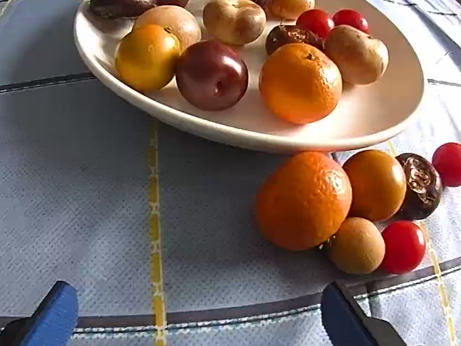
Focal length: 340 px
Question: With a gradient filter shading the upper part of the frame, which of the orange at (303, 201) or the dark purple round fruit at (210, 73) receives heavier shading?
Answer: the dark purple round fruit

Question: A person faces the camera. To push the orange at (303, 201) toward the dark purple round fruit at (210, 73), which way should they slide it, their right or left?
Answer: right

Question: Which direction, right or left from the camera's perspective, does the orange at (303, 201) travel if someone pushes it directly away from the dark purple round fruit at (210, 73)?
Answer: right

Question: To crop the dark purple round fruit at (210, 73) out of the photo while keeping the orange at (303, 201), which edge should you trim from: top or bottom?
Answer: top

